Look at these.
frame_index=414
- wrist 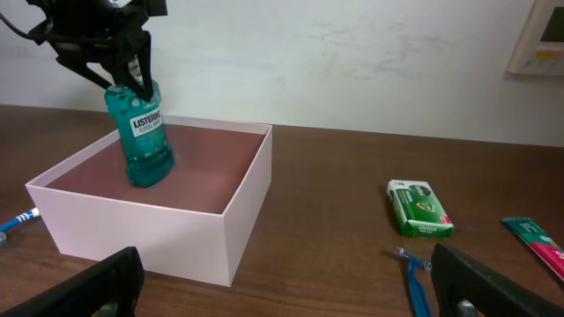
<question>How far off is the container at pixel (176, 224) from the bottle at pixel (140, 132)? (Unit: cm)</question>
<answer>16.8</answer>
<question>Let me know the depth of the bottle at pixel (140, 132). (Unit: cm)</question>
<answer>35.9</answer>
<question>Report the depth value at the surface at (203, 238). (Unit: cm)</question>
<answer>24.2</answer>
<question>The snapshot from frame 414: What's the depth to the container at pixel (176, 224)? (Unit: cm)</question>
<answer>24.7</answer>
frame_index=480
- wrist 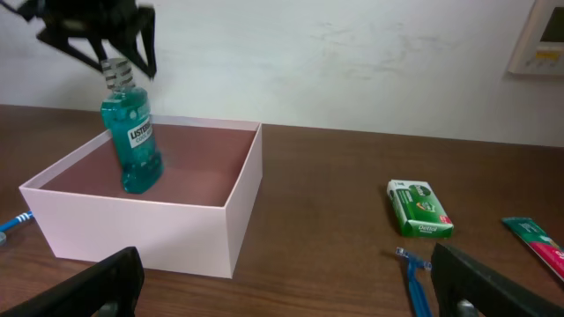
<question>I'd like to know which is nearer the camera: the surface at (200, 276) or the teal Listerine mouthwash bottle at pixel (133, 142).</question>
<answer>surface at (200, 276)</answer>
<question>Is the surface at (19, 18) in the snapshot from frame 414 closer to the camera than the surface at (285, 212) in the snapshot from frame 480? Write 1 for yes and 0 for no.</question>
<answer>0</answer>
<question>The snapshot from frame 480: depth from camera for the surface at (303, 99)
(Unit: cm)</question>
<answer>60.3</answer>
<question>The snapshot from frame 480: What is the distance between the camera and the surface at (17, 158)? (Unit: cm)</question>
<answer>47.7</answer>
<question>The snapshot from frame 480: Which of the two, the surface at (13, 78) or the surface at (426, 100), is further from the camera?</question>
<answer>surface at (13, 78)</answer>
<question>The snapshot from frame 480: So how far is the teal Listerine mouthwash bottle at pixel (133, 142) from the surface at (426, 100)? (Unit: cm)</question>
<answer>53.2</answer>
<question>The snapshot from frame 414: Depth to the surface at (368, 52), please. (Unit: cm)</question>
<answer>53.9</answer>
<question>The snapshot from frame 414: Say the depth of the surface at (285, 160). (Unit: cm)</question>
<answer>49.8</answer>
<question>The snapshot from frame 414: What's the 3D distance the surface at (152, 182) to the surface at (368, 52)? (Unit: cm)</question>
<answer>44.1</answer>
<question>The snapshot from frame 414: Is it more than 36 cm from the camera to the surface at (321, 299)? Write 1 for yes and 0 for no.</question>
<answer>0</answer>
